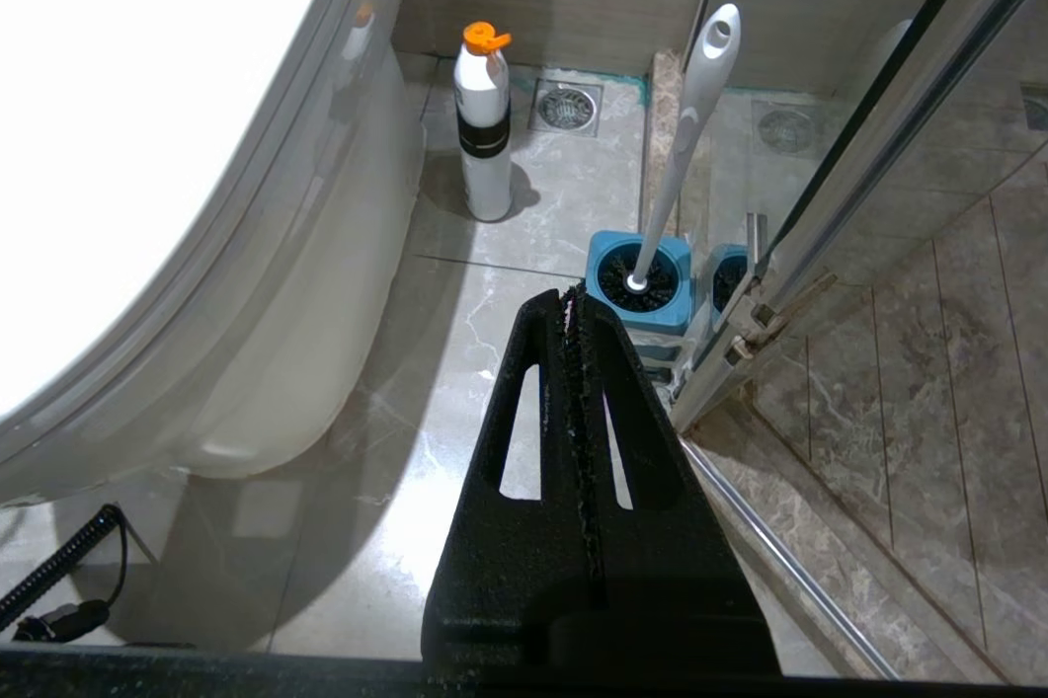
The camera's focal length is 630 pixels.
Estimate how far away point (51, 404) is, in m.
0.305
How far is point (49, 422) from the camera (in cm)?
31.2
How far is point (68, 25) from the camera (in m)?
0.381
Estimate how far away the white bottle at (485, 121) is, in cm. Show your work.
Actual size ~ 5.8 cm
Edge pixels: (456, 121), (511, 121)
Apparent size = 511 - 456 = 55 px
Depth = focal length * actual size / apparent size = 630 * 5.8 / 55 = 66.4 cm
